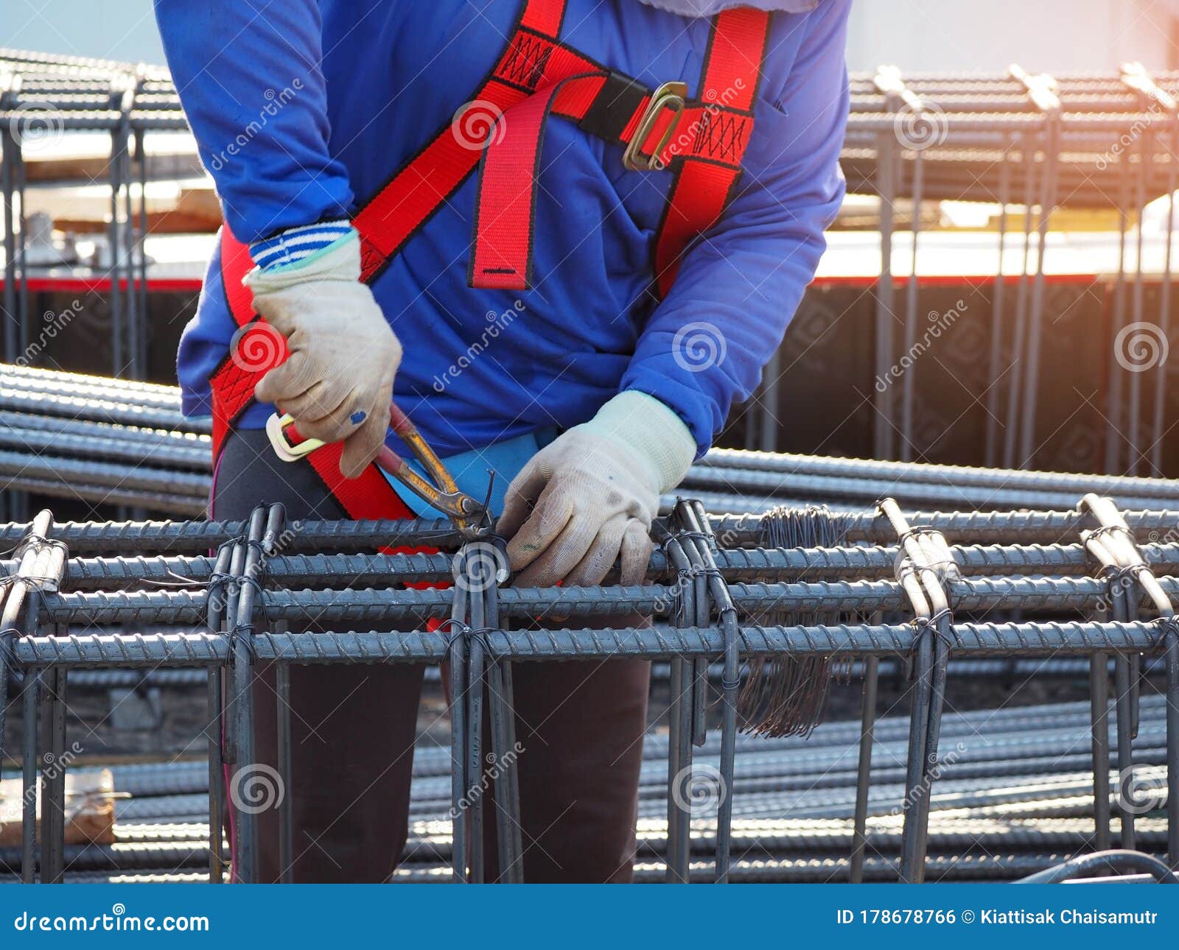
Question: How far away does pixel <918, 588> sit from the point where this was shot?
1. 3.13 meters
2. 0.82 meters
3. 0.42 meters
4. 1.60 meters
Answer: 4.

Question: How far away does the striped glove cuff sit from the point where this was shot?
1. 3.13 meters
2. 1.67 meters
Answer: 2.

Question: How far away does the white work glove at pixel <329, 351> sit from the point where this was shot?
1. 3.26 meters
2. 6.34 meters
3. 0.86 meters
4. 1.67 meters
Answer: 4.

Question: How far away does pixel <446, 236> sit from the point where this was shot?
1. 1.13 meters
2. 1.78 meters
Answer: 2.

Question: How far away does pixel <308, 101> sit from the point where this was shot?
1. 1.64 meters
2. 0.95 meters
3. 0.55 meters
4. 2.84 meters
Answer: 1.

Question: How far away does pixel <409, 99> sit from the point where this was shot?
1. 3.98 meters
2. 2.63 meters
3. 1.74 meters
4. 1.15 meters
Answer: 3.

